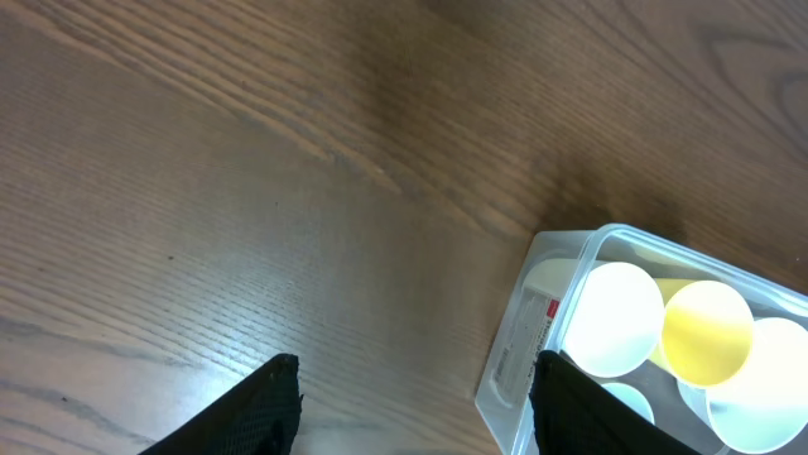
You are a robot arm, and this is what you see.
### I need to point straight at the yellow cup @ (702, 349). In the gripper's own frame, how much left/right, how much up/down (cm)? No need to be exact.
22 to the right, then 14 down

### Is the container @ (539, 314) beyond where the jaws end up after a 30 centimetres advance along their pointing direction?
No

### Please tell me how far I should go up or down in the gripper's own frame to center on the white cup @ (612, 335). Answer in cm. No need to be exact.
11 down

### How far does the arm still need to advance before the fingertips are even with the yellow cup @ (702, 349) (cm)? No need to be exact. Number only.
16

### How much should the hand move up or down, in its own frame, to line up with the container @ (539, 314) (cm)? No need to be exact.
11 down

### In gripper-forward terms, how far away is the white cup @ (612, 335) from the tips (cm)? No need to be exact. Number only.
15

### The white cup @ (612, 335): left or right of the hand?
right

